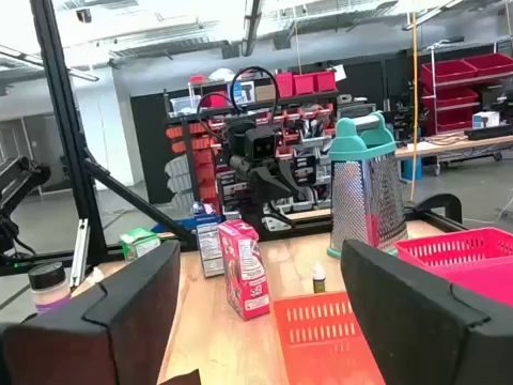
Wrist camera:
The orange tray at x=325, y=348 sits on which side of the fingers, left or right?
right
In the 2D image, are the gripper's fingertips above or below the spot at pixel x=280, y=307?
Above
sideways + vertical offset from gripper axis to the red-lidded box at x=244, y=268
0.5 inches to the right, then 7.7 inches down
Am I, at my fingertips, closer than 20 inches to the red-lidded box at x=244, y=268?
Yes
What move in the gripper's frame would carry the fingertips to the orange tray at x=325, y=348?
3.9 inches to the right, then 9.5 inches down, then 8.0 inches forward
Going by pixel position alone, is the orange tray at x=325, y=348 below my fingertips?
Yes
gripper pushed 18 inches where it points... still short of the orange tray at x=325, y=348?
No
